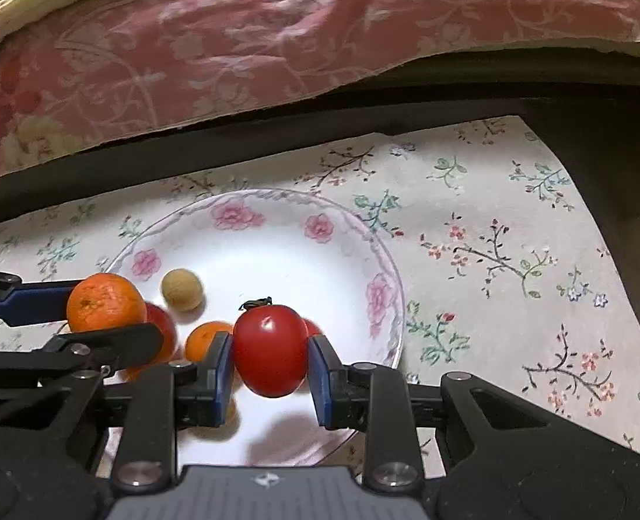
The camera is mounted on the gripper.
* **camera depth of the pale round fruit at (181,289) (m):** 0.24
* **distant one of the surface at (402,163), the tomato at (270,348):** surface at (402,163)
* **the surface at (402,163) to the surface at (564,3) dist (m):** 0.17
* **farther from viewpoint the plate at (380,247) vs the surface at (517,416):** plate at (380,247)
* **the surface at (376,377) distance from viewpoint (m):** 0.10
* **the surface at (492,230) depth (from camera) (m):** 0.26
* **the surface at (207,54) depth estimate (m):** 0.26
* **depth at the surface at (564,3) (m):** 0.22
